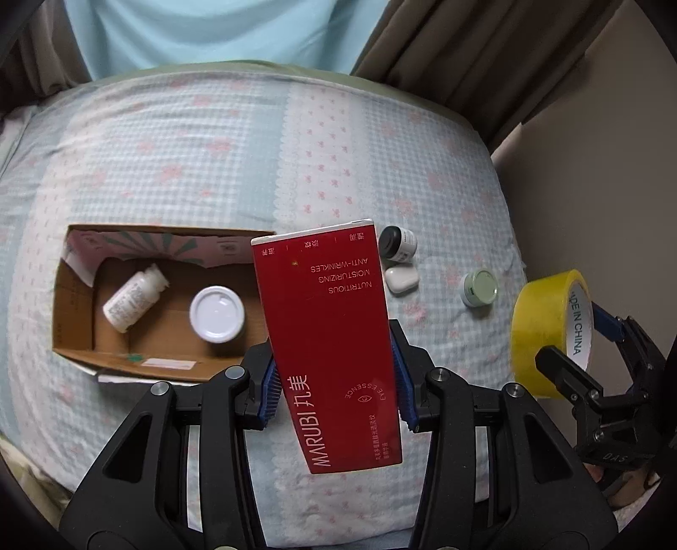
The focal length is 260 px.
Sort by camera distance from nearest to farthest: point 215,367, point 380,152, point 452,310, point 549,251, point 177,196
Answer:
point 215,367 < point 177,196 < point 452,310 < point 380,152 < point 549,251

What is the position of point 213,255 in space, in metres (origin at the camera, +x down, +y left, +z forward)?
(-0.009, 0.172, 0.328)

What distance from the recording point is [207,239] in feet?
0.95

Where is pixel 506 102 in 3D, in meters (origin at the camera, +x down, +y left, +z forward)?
(-0.567, -0.594, 0.648)

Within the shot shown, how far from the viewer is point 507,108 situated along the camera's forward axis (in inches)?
26.49

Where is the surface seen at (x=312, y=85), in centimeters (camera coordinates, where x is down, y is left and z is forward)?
(-45.6, 6.8, 55.5)

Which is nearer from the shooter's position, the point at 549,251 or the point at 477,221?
the point at 477,221

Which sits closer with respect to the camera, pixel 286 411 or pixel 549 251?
pixel 286 411

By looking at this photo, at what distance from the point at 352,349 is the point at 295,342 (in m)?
0.02

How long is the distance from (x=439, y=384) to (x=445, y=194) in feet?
1.82

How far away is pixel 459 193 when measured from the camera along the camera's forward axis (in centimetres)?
56.0

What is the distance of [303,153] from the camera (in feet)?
1.56

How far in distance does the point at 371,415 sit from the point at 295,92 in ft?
2.16

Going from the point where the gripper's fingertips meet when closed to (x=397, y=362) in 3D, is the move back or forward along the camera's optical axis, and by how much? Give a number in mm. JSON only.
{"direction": "back", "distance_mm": 42}

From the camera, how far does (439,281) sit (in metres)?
0.46

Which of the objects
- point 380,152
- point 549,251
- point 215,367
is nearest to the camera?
point 215,367

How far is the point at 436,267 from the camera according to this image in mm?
469

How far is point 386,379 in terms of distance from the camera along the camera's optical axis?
8.7cm

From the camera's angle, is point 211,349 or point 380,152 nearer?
point 211,349

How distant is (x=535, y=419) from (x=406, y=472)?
0.41 meters

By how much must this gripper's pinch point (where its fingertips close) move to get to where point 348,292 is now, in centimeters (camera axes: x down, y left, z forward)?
(-2.5, -0.4, -4.5)

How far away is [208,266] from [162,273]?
7.7cm

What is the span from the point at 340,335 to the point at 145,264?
0.38 metres

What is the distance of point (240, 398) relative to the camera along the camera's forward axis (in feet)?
0.23

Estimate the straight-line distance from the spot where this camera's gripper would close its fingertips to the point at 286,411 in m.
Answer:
0.27

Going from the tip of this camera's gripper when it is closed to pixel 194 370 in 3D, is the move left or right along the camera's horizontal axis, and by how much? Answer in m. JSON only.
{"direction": "left", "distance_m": 0.162}

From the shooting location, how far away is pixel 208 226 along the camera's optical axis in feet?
1.23
